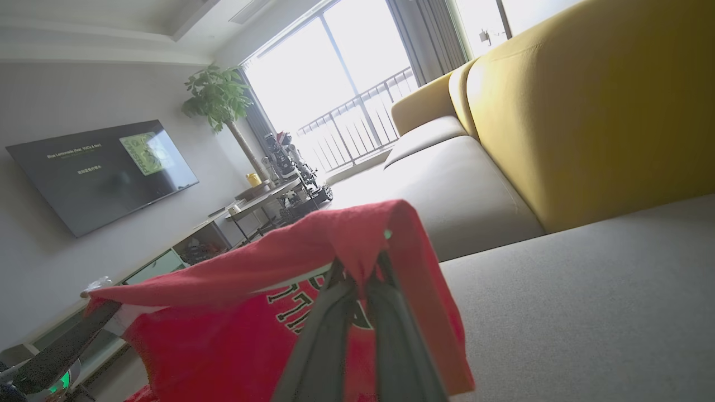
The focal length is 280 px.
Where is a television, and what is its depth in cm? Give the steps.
Position in the image: (100, 172)
Edge pixels: (86, 131), (125, 216)
Apparent span = √((125 - 86)² + (216 - 131)²) = 94 px
True span ≈ 73.9 cm
Depth = focal length × true span / apparent span = 280 × 73.9 / 94 = 220.1 cm
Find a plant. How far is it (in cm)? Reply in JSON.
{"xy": [214, 95], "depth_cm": 320.1}
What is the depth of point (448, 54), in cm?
321.6
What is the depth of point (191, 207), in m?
2.900
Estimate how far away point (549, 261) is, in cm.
39.1
